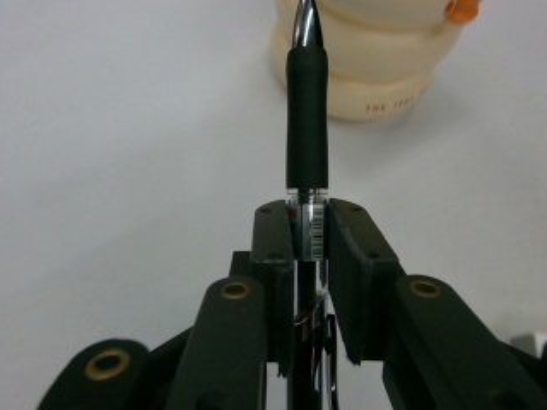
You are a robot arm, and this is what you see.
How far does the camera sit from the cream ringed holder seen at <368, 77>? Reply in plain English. It's roughly 18.9 cm from the lens.
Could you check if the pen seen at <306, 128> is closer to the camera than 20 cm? Yep
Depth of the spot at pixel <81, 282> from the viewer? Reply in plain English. 16.7 cm from the camera.
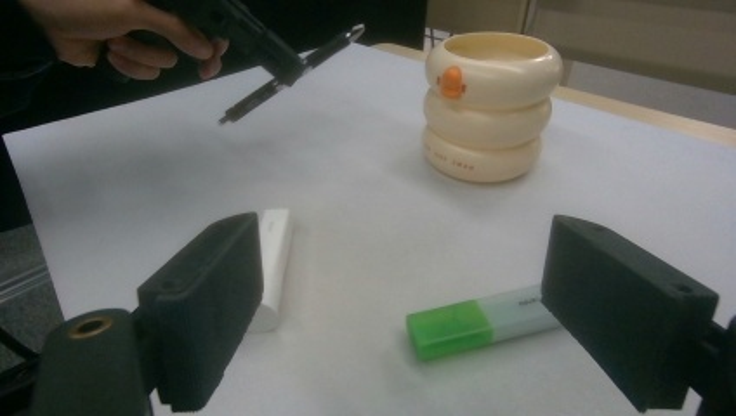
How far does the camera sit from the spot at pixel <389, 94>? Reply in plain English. It's roughly 46.4 cm from the lens.
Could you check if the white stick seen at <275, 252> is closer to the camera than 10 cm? Nope
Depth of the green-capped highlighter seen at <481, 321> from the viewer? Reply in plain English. 19.6 cm from the camera.
